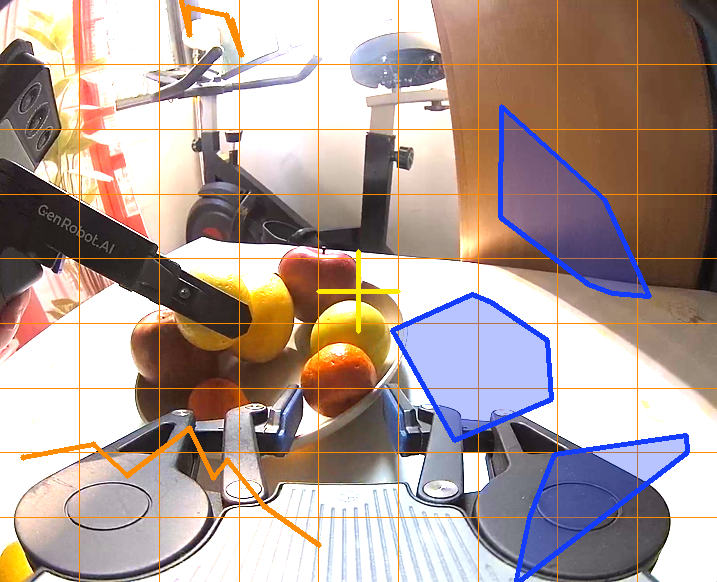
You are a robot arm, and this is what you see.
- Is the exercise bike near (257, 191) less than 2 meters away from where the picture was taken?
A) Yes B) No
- A
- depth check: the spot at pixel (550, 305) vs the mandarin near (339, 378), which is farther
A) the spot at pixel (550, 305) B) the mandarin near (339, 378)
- A
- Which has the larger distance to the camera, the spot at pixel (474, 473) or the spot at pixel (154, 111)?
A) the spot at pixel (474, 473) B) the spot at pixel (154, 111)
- B
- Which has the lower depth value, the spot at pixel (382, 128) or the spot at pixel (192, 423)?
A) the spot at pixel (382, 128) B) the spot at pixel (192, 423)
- B
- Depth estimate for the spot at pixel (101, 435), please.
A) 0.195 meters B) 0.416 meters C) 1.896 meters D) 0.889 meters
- A
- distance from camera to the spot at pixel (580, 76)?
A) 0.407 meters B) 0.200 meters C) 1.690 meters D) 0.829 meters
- B
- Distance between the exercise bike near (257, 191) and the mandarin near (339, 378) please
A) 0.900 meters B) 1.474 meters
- A
